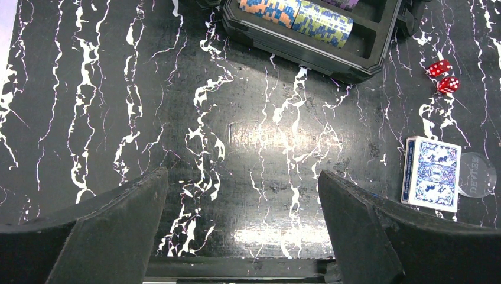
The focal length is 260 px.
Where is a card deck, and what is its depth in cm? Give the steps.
Location: (430, 186)
Opposite edges: (428, 207), (434, 140)
Size in pixels = √((434 - 428)² + (207 - 140)²) = 67 px
True size ≈ 9.0 cm
Depth = focal length · true size / size in pixels = 260 · 9.0 / 67 = 34.9 cm
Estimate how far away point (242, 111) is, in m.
0.34
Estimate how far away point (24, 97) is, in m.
0.32
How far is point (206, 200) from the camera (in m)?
0.32
